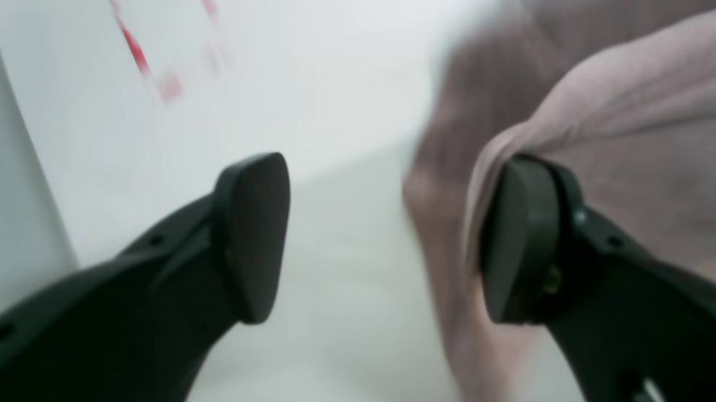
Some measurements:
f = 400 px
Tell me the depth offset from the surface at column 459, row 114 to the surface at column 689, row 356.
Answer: -0.163 m.
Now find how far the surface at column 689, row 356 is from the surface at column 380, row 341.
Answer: 0.230 m.
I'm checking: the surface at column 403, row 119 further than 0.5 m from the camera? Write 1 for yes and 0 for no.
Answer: 0
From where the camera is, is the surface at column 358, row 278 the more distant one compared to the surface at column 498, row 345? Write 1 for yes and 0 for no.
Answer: 1
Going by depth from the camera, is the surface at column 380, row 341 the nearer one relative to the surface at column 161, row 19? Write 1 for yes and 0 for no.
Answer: 1
